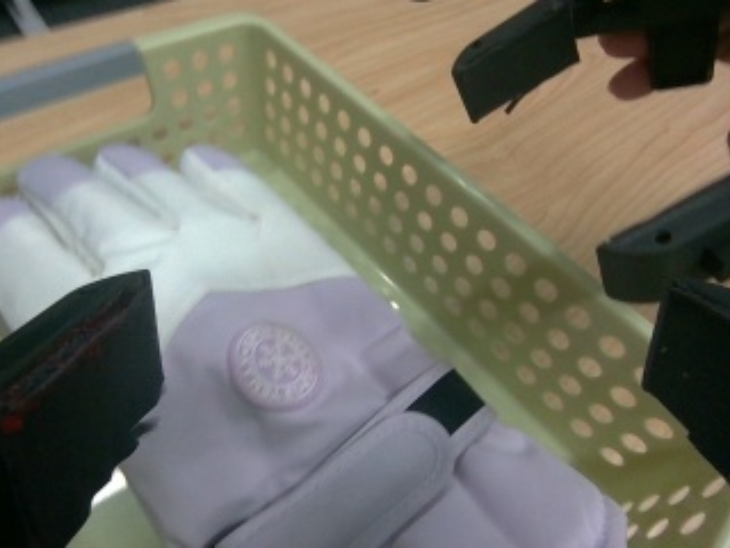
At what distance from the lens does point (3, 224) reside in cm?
17.6

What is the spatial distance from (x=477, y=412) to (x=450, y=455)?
0.019m

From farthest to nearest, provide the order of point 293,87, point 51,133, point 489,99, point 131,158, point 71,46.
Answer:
point 71,46, point 51,133, point 293,87, point 131,158, point 489,99

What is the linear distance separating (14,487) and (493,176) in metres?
0.312

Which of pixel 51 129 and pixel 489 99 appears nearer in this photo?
pixel 489 99

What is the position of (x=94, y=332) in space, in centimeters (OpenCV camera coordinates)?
(-3.5, 0.8, 6.4)

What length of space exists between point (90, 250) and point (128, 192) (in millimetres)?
34

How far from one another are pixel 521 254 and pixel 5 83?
0.227 metres

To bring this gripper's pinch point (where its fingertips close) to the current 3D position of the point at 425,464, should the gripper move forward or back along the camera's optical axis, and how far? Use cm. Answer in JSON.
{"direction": "forward", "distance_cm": 2.8}

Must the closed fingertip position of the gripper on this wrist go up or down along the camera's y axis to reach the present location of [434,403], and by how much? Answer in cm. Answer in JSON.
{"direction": "down", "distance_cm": 3.3}

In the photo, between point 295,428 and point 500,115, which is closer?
point 295,428

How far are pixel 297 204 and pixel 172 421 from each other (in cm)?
16.9

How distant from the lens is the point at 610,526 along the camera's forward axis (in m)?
0.144

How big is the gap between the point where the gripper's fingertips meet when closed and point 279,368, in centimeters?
5.5

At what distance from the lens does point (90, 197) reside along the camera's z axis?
0.181 metres

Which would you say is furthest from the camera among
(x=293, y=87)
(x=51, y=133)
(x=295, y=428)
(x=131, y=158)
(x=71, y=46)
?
(x=71, y=46)

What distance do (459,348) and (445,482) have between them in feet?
0.339

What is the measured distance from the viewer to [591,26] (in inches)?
6.03

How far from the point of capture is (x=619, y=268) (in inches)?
4.25

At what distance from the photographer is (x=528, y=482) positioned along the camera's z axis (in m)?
0.145

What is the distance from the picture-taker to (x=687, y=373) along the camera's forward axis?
0.082 m

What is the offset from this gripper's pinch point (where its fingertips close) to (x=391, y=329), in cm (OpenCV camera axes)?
(0.2, 1.3, 6.7)

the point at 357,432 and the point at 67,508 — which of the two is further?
the point at 357,432

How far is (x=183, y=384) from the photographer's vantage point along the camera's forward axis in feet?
0.471

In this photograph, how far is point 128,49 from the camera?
230mm

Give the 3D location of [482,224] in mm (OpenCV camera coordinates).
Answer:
(47, -20, 200)

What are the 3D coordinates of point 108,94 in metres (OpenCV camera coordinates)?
(-0.172, -0.120, 0.328)
